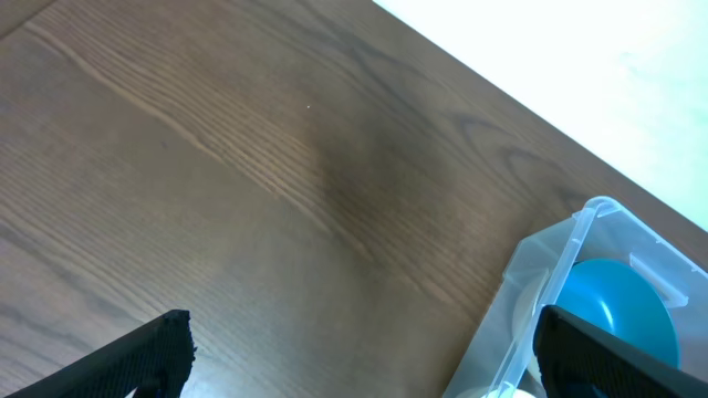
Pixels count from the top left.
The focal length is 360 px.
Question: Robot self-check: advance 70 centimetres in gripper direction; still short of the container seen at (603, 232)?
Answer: no

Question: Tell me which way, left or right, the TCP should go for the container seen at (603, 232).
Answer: right

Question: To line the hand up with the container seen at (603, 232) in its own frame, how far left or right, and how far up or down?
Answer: 28.2 centimetres right; 14.1 centimetres down

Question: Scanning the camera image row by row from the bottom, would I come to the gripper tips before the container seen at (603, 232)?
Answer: yes

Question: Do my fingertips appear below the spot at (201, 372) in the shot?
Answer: no

